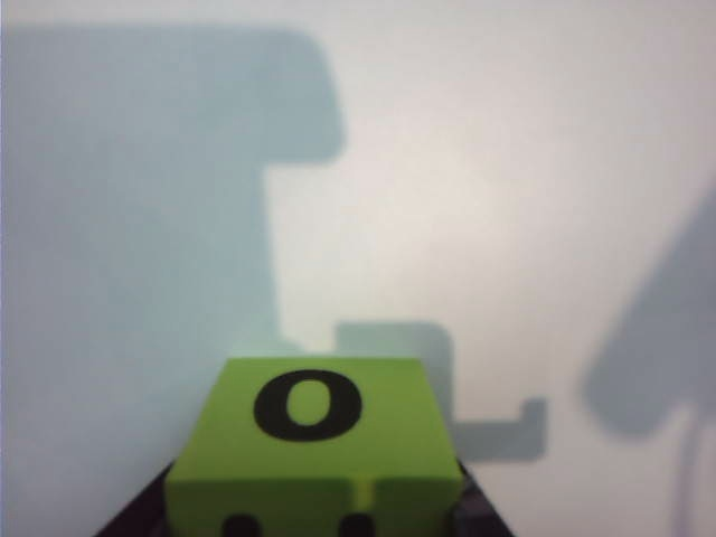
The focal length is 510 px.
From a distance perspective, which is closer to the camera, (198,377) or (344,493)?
(344,493)

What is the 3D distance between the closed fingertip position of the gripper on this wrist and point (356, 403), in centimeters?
1.4

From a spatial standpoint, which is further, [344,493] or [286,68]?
[286,68]

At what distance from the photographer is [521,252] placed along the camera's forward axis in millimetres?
128

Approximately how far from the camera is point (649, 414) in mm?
140

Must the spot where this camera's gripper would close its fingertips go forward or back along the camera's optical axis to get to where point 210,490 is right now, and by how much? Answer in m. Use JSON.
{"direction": "back", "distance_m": 0.020}

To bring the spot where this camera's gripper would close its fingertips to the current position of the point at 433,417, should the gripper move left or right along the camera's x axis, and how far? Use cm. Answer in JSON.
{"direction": "right", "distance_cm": 2.1}

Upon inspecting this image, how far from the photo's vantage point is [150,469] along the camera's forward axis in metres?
0.136

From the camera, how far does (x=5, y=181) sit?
0.118 meters

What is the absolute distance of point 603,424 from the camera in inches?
5.50

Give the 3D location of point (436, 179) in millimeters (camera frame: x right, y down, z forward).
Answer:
(17, -22, 123)

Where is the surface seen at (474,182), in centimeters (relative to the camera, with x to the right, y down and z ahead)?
(2.6, -2.1, 12.3)

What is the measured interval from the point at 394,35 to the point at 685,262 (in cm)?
9.2

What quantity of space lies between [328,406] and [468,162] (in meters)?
0.066

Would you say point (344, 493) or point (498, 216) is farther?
point (498, 216)

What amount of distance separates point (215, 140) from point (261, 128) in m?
0.011

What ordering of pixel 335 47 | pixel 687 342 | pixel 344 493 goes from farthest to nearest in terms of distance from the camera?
pixel 687 342, pixel 335 47, pixel 344 493

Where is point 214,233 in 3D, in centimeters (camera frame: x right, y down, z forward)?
(-3.7, -0.9, 12.3)

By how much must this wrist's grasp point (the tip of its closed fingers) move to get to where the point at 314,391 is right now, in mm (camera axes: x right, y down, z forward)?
(-1, -14, 6)

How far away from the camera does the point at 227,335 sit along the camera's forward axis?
0.129 m

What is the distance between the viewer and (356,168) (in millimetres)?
121

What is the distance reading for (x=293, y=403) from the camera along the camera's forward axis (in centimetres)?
9.6

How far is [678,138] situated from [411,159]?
65mm

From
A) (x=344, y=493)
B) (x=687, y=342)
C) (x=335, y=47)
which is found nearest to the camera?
(x=344, y=493)

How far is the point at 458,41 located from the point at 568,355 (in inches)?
3.28

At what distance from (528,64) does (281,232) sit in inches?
2.75

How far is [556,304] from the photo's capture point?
0.131 metres
